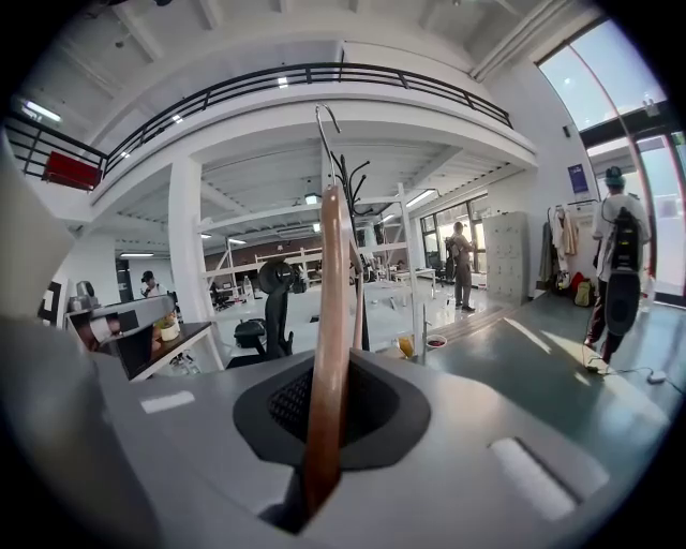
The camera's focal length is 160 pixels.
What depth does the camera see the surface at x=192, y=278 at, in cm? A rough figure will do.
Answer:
Around 113 centimeters.
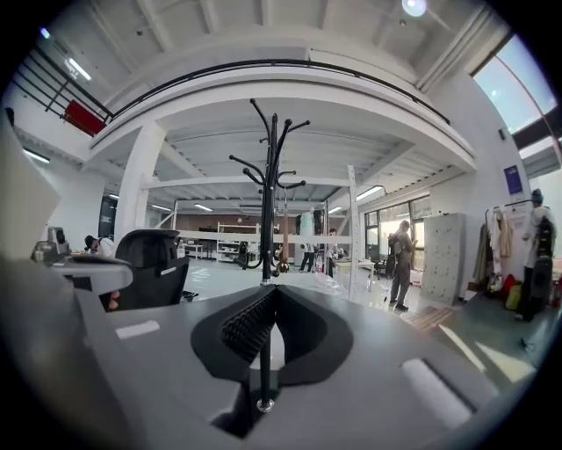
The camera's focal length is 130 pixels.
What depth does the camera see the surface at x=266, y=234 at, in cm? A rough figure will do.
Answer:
Around 48 centimeters.
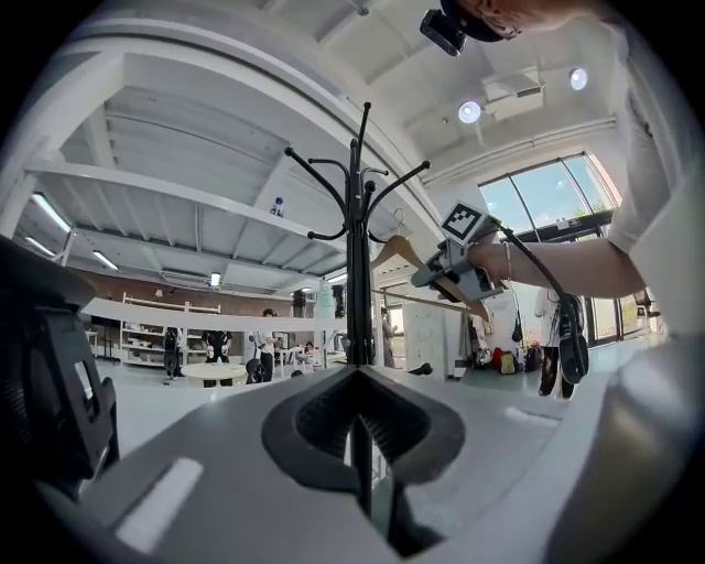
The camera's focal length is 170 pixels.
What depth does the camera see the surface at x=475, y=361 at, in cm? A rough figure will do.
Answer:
Around 273 centimeters.
